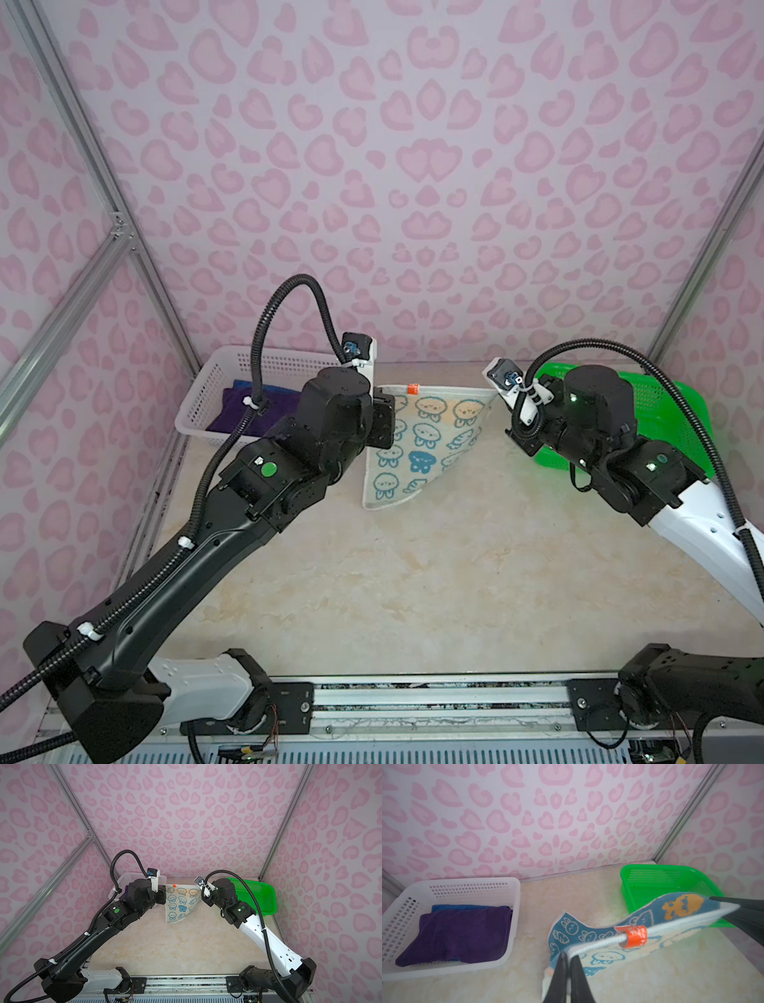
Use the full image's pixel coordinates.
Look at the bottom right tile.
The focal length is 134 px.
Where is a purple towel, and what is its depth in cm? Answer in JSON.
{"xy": [465, 929], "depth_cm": 42.2}
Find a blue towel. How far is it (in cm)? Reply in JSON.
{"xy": [465, 906], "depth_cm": 49.0}
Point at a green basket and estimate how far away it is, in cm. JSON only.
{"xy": [672, 868], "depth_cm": 58.8}
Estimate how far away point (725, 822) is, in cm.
51.1
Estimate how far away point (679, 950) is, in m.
0.464
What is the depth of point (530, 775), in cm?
37.9
